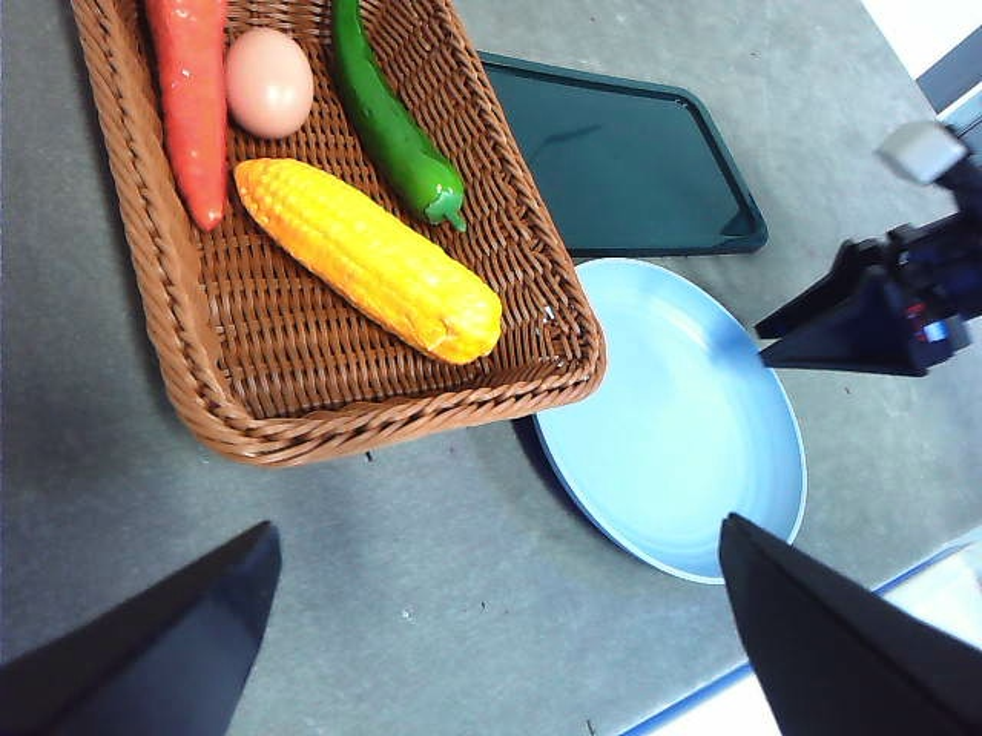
- Which of the image's two halves, right or left, should you print if you want the pinkish egg at [269, 83] out of the print?
- Right
- Cutting away the image from the bottom up, is the corn gone before the pinkish egg at [269, 83]?
- Yes
- Treating the image as a 2D array with row 0 at the bottom, is the corn in a lower-numbered row than the pinkish egg at [269, 83]?
- Yes
- Were the green pepper at [392, 131] swapped with the carrot, would the green pepper at [392, 131] move toward the right side of the frame?
- No
- If a sideways scanning beam hits the green pepper at [392, 131] after the carrot, is it travelling toward the right or left?
- Right
